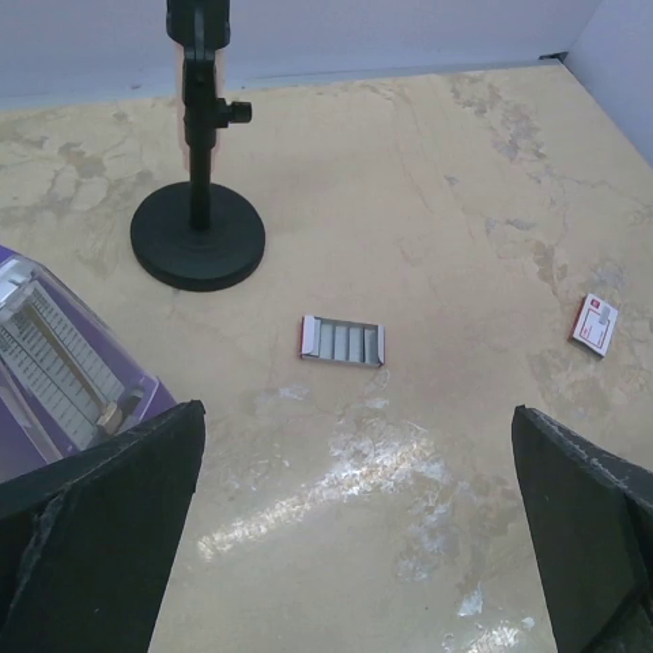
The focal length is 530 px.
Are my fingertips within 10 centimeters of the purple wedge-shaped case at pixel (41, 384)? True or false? False
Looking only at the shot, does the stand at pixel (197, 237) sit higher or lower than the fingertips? Higher
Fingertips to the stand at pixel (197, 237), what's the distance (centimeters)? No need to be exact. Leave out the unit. 36
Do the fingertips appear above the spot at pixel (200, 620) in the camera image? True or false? True
